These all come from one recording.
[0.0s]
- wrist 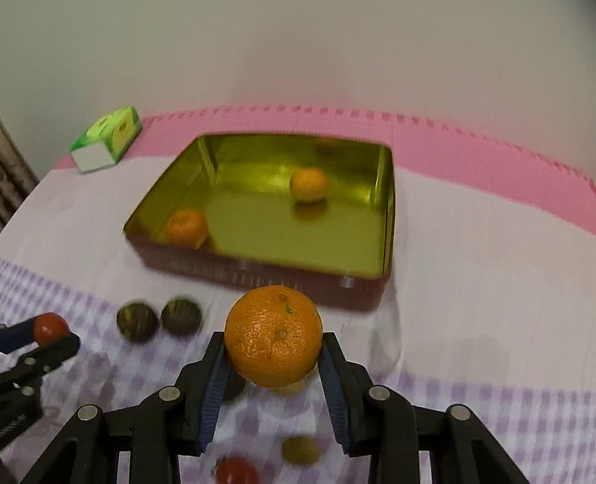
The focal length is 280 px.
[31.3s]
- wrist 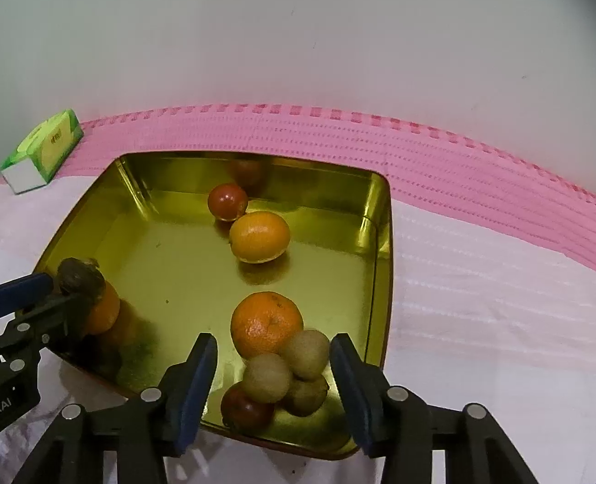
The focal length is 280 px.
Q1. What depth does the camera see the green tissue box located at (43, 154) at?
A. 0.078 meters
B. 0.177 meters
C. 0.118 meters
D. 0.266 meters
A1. D

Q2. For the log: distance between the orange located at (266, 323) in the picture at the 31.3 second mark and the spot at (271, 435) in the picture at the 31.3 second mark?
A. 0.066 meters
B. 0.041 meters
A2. A

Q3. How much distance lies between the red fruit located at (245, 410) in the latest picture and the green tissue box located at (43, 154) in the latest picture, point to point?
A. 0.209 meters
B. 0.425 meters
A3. B

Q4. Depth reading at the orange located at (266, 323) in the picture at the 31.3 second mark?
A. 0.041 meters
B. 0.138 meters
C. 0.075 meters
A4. B

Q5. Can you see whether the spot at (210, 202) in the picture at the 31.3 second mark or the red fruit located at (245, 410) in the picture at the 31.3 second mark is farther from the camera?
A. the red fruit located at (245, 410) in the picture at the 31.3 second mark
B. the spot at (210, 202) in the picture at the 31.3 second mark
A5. B

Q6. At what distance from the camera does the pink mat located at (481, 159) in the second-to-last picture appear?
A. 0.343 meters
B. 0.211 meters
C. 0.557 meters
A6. A

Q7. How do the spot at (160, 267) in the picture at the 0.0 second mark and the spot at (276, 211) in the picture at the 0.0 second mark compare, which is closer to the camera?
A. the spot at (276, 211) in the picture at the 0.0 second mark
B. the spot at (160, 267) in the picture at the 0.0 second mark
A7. B

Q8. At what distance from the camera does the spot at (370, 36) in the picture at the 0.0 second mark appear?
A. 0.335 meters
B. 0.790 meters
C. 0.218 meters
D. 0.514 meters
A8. A

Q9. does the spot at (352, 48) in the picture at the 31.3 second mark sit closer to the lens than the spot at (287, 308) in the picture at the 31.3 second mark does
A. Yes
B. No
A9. B

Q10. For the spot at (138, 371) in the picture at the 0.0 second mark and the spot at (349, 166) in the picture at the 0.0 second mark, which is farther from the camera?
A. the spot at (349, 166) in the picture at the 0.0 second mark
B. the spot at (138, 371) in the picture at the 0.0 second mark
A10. A

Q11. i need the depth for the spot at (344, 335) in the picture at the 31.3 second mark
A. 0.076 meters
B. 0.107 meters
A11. B

